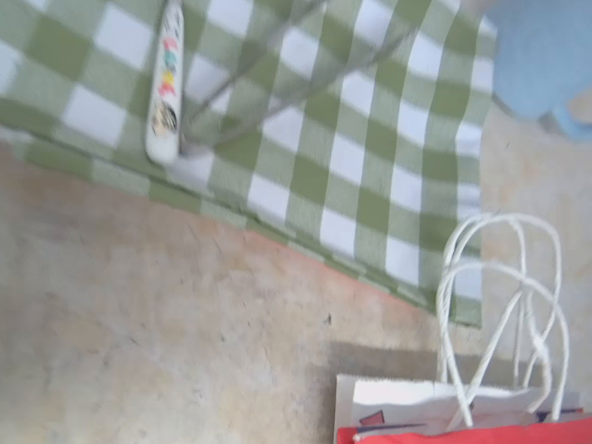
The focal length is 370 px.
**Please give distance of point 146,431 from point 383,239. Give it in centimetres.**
15.8 centimetres.

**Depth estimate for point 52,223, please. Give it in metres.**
0.148 metres.

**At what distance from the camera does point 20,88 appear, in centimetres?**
14.8 centimetres.

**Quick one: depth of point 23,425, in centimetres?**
12.4 centimetres.

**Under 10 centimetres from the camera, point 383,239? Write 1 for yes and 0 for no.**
0

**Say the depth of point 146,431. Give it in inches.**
5.7 inches.

